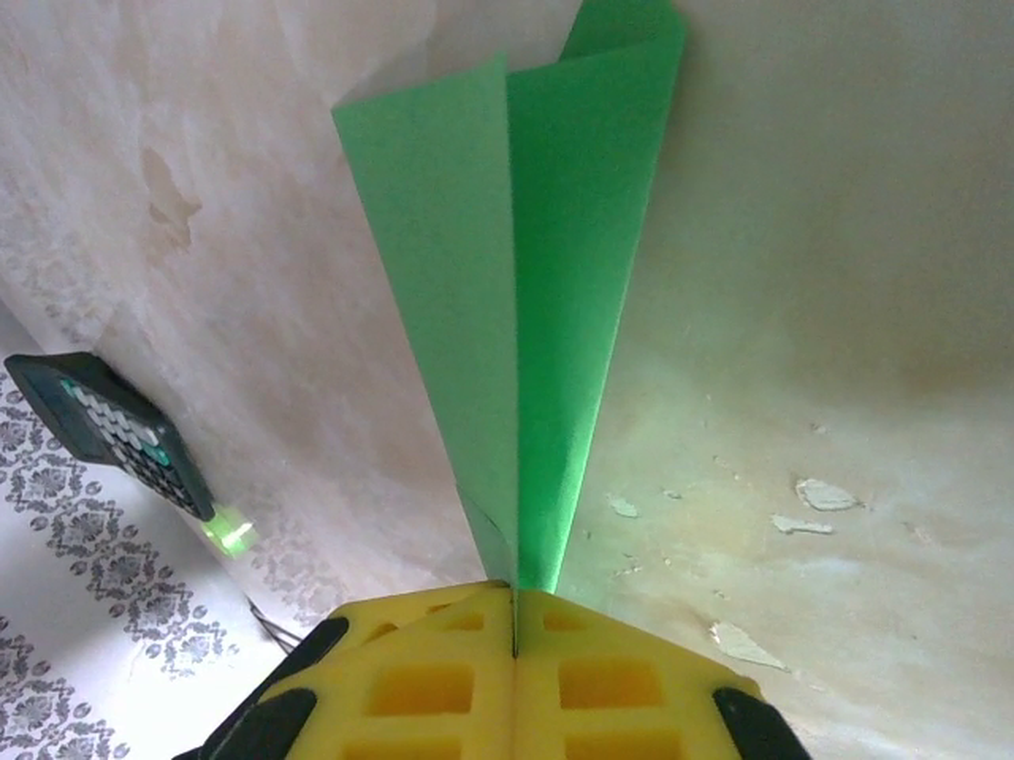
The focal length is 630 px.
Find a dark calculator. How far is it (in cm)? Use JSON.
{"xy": [92, 410], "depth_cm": 43.4}
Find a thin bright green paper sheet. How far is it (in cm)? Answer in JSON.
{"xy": [504, 182], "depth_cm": 8.7}
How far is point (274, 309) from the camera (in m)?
0.201
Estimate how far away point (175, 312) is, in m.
0.270
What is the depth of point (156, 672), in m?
0.658
